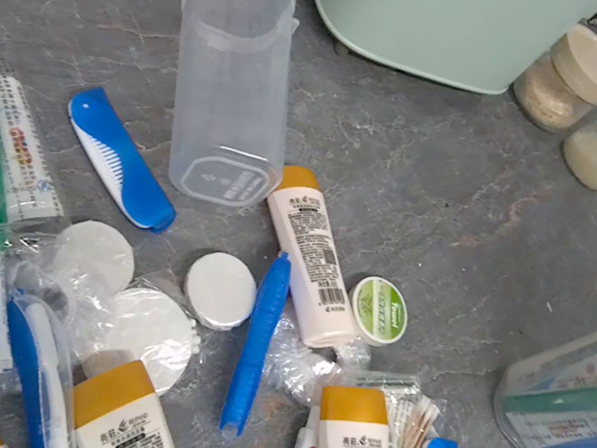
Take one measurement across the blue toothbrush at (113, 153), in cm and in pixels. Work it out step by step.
Actual size ~ 9.8 cm
Opposite edges: (78, 94), (160, 232)
Size in the image = sqrt((160 - 78)**2 + (232 - 94)**2) = 161 px
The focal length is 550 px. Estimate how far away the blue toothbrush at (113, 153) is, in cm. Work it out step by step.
Depth = focal length * actual size / size in the image = 550 * 9.8 / 161 = 33.5 cm
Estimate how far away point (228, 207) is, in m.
0.372
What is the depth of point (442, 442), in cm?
35.8
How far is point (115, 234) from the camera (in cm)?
31.4
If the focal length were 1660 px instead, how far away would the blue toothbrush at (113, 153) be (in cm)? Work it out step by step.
Depth = focal length * actual size / size in the image = 1660 * 9.8 / 161 = 101.0 cm
